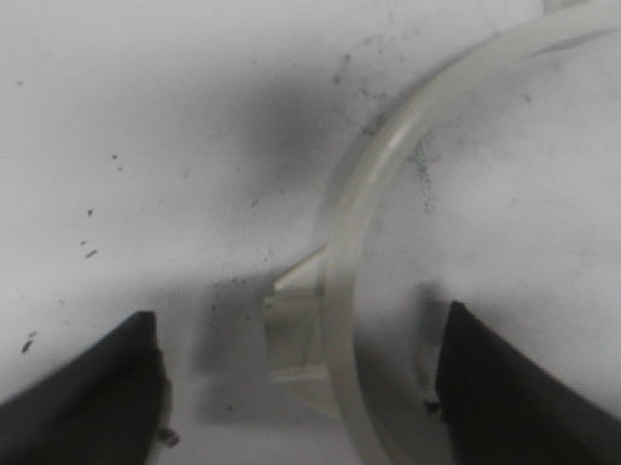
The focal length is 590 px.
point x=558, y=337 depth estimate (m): 0.134
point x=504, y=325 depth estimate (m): 0.134
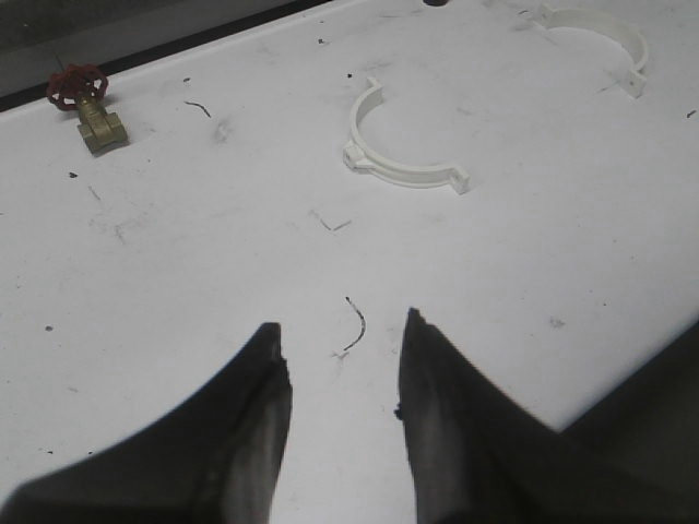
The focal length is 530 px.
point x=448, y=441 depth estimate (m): 0.088
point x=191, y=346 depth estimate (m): 0.359
